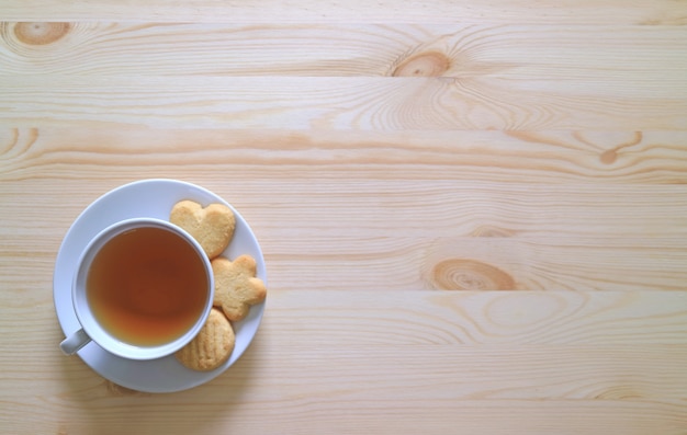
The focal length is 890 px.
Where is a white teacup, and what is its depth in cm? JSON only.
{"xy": [141, 290], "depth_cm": 59.8}
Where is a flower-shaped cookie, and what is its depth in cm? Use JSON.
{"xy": [237, 286], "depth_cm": 60.9}
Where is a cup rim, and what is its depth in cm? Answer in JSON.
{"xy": [93, 322], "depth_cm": 58.1}
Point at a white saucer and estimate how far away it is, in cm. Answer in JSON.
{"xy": [156, 208], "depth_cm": 61.8}
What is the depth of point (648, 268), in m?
0.675
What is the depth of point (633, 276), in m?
0.673
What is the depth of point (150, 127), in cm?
66.4
